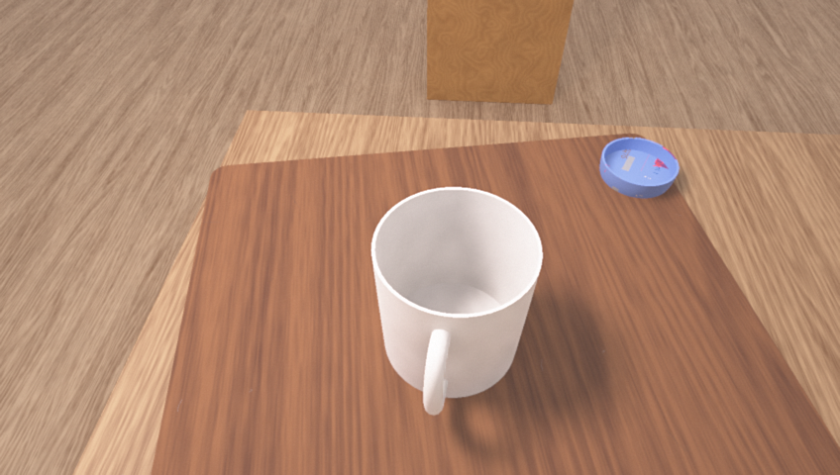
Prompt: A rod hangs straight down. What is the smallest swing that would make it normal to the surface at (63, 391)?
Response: 0°

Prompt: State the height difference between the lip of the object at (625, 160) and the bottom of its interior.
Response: 0.5 inches

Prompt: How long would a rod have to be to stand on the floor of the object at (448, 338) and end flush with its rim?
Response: 3.6 inches

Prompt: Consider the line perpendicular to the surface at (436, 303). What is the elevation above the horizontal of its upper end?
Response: 90°

